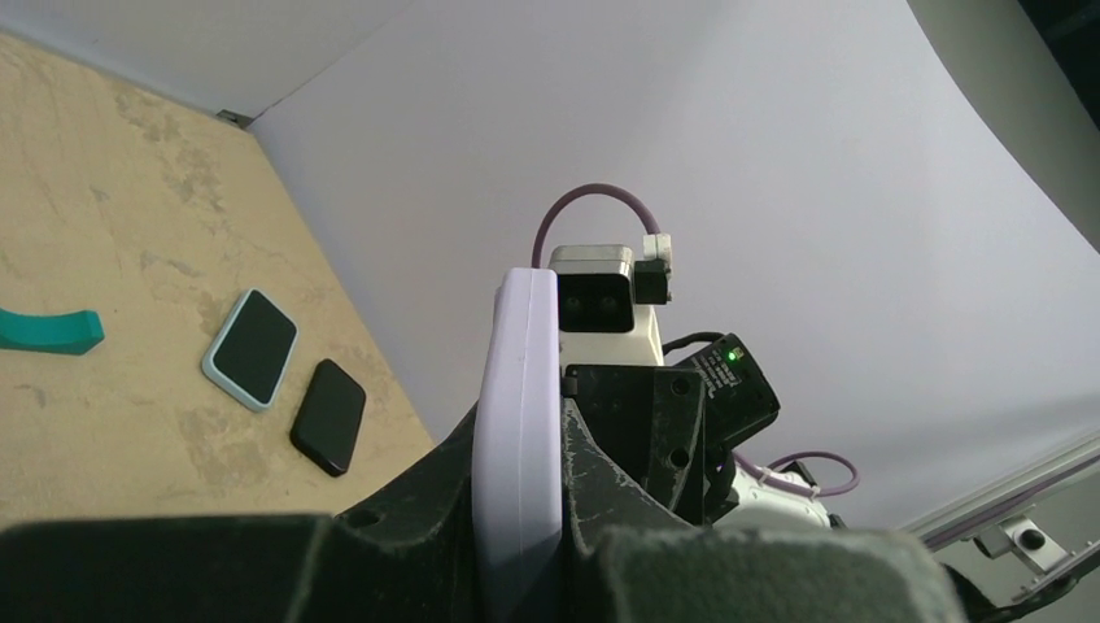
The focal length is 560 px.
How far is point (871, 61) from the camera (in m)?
0.764
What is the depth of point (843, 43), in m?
0.768
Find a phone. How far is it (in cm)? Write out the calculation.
Pixel: (245, 357)
Edges: (221, 329), (284, 368)
Span in the image = sqrt((284 - 221)**2 + (368 - 329)**2) = 74 px
Real span ~ 7.3 cm
Depth = focal length * real span / span in the image = 560 * 7.3 / 74 = 55.2 cm
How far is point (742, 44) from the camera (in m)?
0.784
